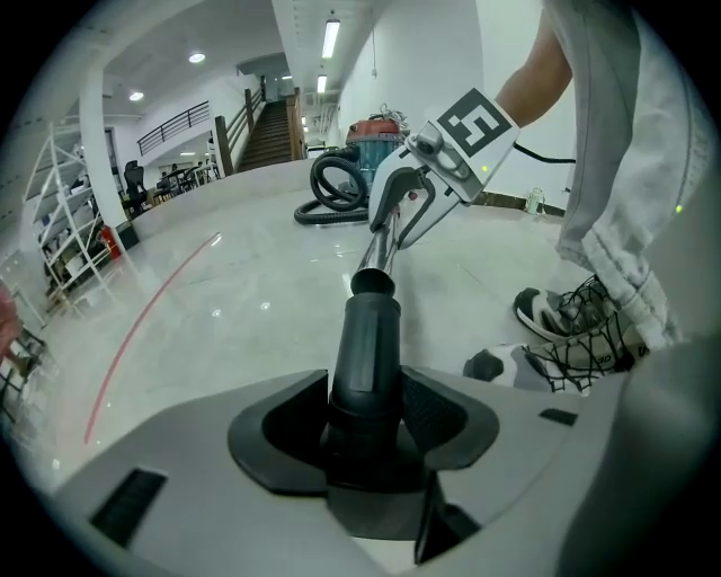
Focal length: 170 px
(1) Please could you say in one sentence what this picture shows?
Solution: It shows a fisheye view of a gripper holding a black tubular piece that meets a metal tube, with a person and a vacuum nearby in a bright indoor space.
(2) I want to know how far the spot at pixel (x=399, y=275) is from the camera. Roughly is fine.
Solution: 34 centimetres.
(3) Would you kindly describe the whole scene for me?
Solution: A gripper holds a black tubular piece in the foreground of a bright indoor space with a shiny, pale floor and a red line on it. A person in light trousers and sneakers stands on the right, near a second gripper with a black-and-white marker that is at a metal tube. Behind them are a vacuum with a black hose, a staircase, white shelving and some office furniture.
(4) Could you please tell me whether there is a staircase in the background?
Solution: Yes, a staircase goes up in the background.
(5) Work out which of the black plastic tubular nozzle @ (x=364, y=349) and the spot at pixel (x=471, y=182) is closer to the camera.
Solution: The black plastic tubular nozzle @ (x=364, y=349).
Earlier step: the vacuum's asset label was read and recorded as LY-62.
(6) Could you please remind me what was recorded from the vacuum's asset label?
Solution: It was LY-62.
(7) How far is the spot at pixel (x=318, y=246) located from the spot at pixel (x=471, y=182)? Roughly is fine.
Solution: 39 centimetres.
